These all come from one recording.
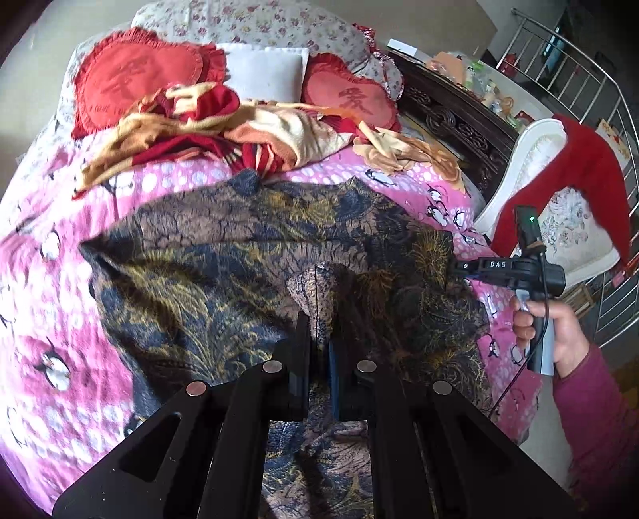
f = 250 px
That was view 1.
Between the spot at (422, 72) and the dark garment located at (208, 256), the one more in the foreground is the dark garment located at (208, 256).
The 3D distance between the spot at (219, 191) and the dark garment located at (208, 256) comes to 7.3 centimetres.
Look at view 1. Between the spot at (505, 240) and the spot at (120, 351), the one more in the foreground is the spot at (120, 351).
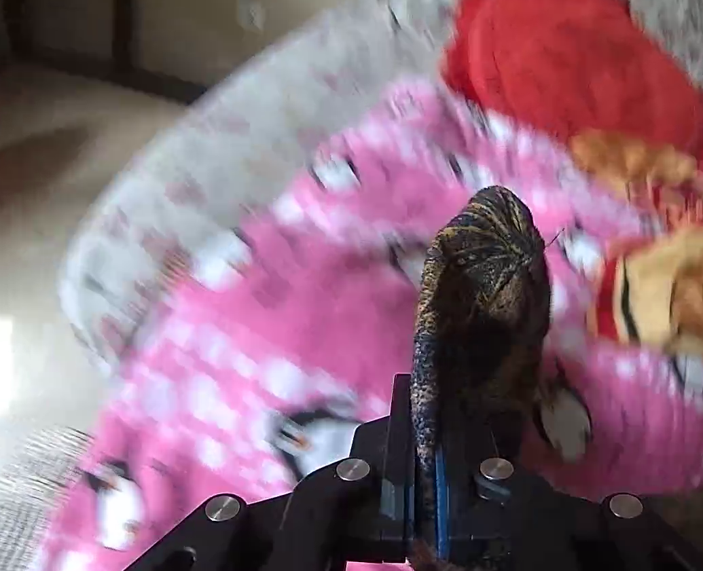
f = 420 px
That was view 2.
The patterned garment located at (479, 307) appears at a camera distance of 14.3 centimetres.
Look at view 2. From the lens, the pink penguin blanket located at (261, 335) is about 17.5 centimetres away.
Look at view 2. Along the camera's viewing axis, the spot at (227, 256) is 19.4 centimetres out.
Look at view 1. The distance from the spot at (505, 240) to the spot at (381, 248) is 56.3 centimetres.
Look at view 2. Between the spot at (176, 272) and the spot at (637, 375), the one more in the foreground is the spot at (637, 375).
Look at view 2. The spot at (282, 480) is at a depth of 16.6 centimetres.
